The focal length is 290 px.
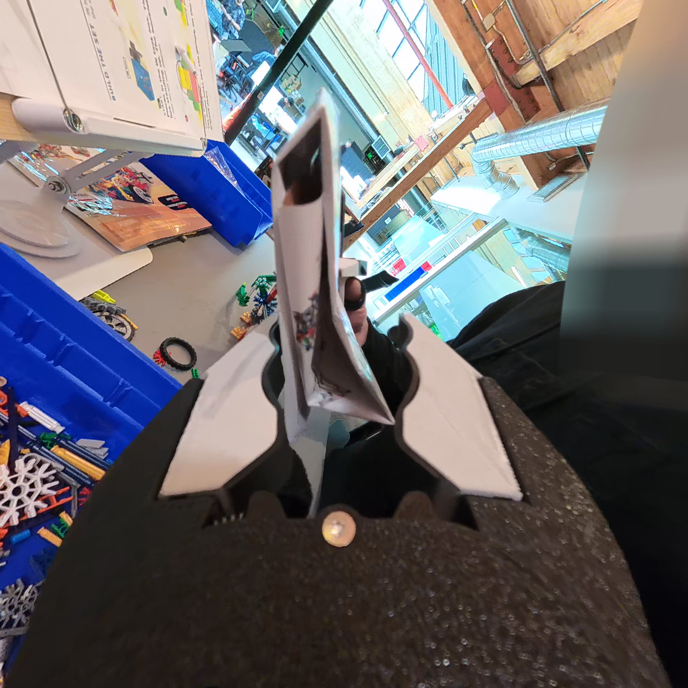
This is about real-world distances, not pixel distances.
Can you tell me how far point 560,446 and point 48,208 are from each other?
0.57 m

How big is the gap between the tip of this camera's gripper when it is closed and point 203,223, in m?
0.53

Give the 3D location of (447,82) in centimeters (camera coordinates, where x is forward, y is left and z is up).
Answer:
(418.5, -150.4, 378.5)

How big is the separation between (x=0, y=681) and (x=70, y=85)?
13.82 inches

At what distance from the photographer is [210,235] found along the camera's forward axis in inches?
23.19

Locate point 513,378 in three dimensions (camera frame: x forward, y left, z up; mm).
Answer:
(298, -175, -35)

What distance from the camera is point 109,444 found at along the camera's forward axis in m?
0.23

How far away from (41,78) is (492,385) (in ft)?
1.01

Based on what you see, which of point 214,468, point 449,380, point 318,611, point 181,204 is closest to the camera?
point 318,611

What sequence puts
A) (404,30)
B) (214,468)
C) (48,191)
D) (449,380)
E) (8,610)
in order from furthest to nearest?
(404,30) → (48,191) → (8,610) → (449,380) → (214,468)

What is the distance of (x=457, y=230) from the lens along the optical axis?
195.91 inches

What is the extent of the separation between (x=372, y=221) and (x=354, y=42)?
10.076 ft

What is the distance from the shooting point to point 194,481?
0.206 ft

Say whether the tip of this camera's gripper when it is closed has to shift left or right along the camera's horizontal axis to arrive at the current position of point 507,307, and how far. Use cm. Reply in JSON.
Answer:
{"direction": "right", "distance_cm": 23.3}

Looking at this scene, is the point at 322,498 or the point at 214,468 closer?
the point at 214,468

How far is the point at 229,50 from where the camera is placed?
8.724ft

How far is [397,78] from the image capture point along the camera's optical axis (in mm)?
4797

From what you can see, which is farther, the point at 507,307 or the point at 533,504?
the point at 507,307

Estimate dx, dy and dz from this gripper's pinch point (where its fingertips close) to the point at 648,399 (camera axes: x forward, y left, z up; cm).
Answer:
(6.1, -22.4, -5.6)

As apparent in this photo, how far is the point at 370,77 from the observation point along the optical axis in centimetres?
479.4

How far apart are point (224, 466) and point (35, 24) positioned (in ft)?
0.97

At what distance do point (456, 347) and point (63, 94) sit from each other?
0.46m

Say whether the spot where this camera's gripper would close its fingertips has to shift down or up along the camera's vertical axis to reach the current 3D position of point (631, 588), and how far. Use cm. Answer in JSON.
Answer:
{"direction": "down", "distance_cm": 5.5}

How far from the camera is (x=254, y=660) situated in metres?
0.04

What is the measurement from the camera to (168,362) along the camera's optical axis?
0.33 meters

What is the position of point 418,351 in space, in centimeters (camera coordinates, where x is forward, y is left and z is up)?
(10.4, -2.7, -0.3)

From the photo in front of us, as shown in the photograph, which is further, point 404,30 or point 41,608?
point 404,30
